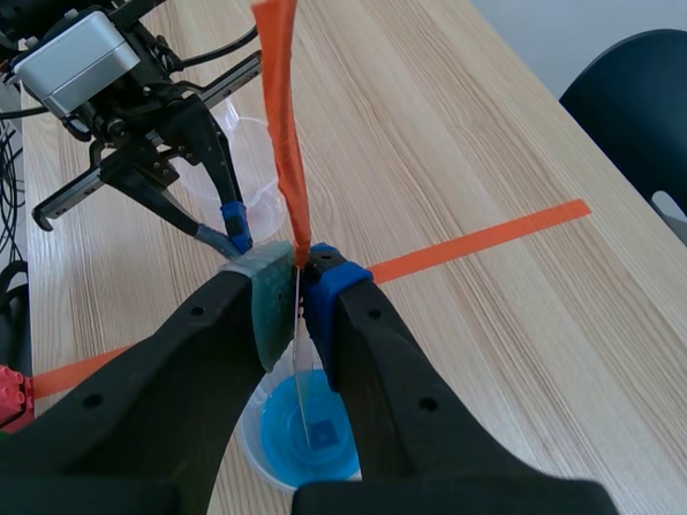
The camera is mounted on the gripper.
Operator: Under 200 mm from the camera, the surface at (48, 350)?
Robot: No
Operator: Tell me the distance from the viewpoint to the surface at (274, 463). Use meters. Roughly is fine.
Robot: 0.31
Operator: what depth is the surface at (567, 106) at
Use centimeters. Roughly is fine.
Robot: 58
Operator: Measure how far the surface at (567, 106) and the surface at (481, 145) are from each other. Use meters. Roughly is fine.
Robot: 0.18
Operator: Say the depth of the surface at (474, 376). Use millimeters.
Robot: 375
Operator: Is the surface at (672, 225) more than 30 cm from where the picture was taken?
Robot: Yes
